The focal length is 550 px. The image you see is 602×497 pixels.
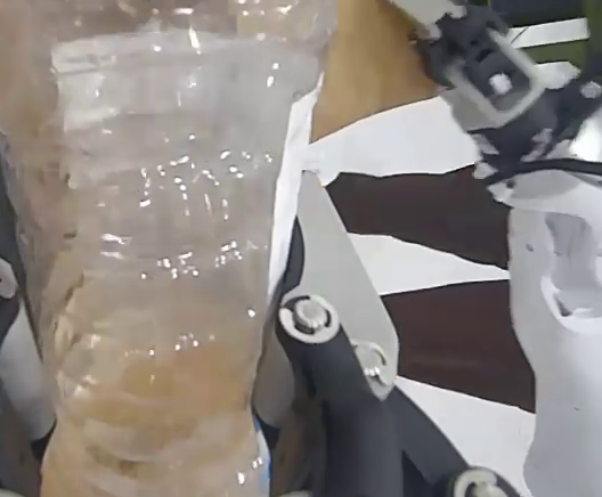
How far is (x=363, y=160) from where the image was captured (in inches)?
69.21

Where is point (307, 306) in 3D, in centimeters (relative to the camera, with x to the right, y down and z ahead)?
(0.1, 0.9, 9.2)

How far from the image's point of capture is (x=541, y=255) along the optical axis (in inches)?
18.65

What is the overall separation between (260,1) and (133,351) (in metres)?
0.063

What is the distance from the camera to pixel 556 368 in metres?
0.532

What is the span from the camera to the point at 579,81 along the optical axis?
0.393m

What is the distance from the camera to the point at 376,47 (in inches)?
14.05

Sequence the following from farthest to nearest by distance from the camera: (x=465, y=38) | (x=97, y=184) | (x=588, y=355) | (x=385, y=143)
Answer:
(x=385, y=143) > (x=588, y=355) > (x=465, y=38) > (x=97, y=184)

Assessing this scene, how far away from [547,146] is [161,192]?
1.209 ft

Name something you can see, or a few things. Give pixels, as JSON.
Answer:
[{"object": "water bottle", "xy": [152, 34]}]

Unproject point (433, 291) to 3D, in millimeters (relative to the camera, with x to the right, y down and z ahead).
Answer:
(203, 65, 952)

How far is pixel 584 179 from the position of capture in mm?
403

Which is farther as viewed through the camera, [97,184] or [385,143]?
[385,143]

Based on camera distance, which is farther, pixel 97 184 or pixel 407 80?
pixel 407 80

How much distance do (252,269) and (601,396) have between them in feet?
1.721

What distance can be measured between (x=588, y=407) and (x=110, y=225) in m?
0.558

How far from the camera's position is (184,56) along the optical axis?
0.229 ft

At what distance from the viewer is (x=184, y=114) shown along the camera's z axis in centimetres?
7.5
